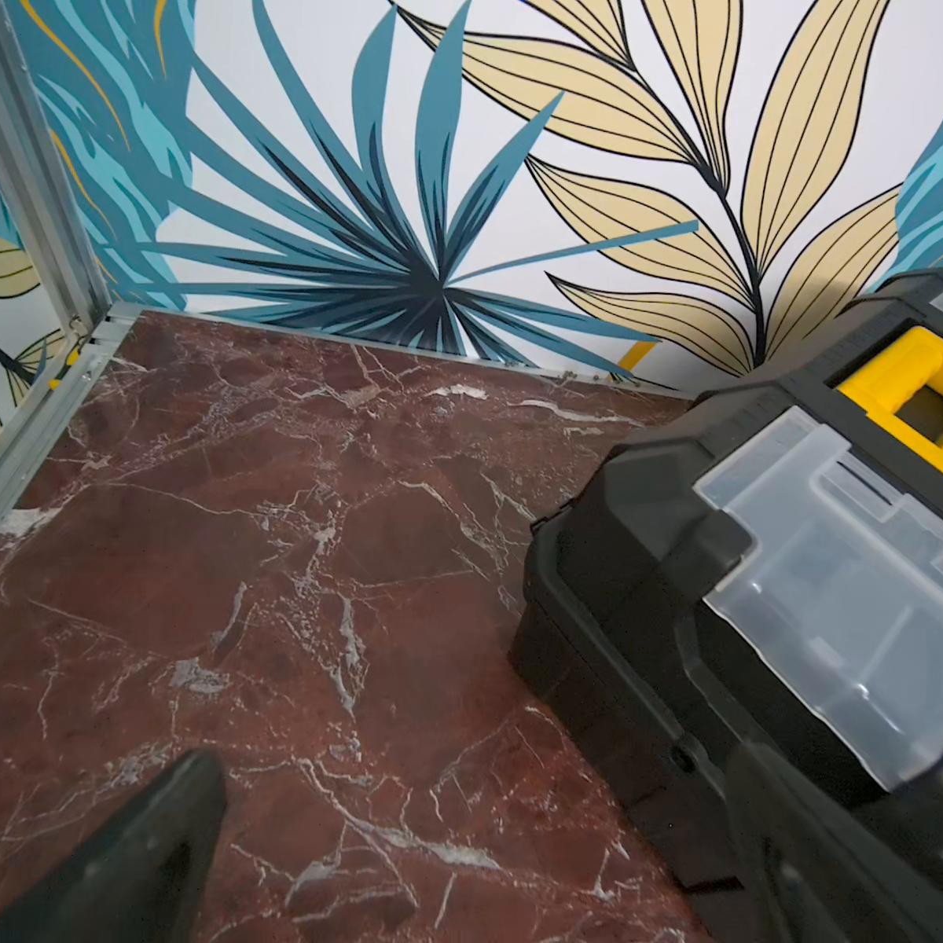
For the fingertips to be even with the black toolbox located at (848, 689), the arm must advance 5.3 centimeters.
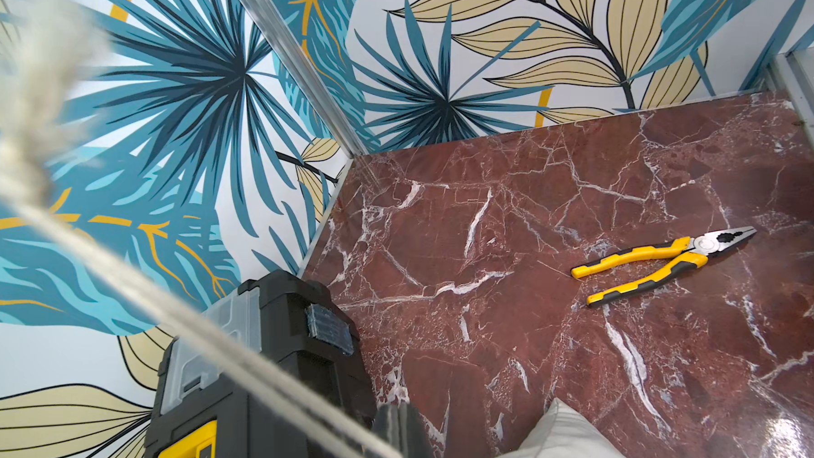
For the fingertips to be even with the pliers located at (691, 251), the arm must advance 23.4 centimeters.
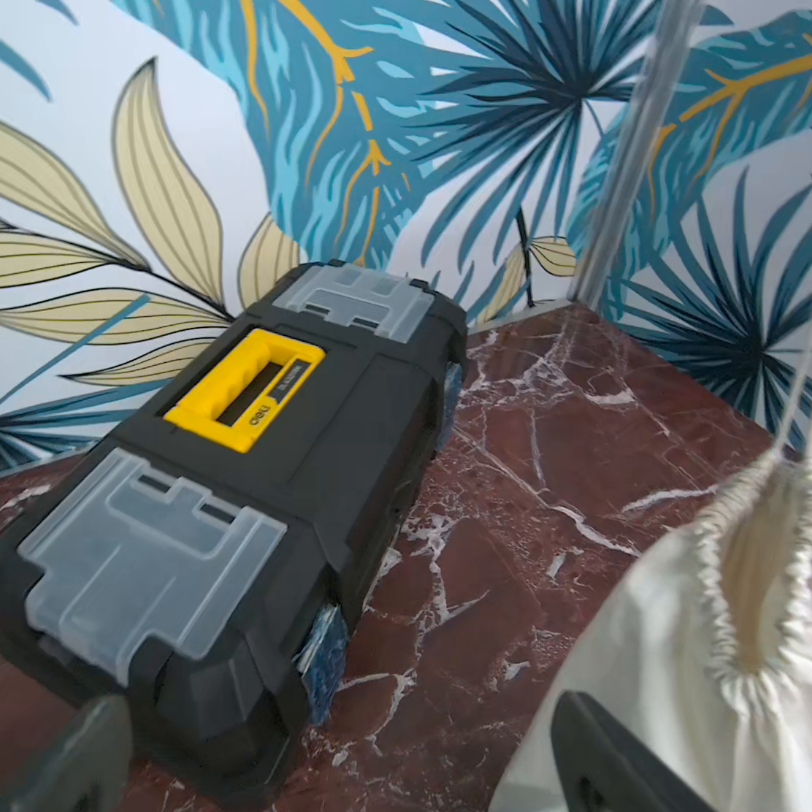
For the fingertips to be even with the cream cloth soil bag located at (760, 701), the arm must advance 3.0 centimeters.
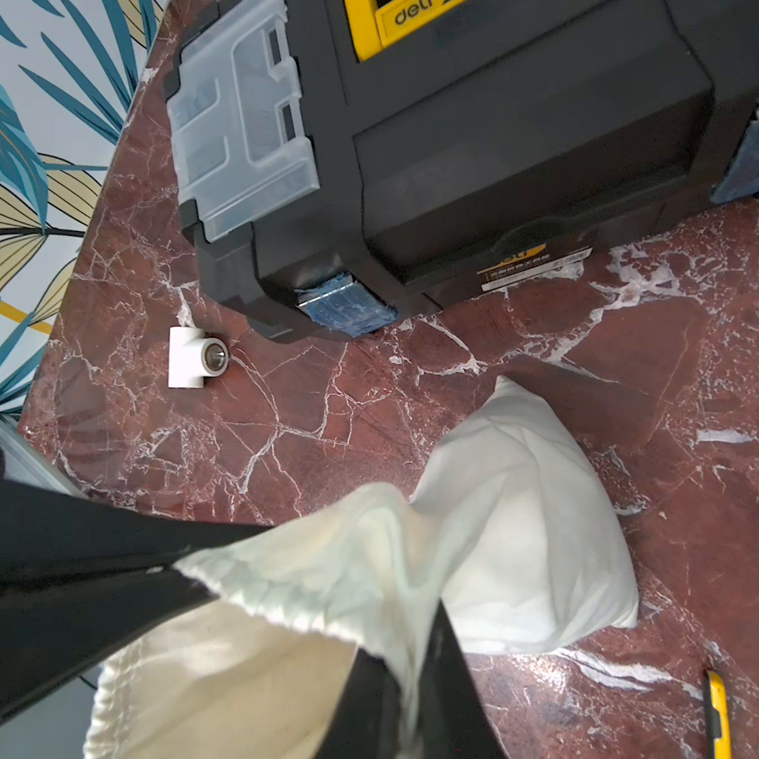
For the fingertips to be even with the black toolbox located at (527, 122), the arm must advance 16.2 centimeters.
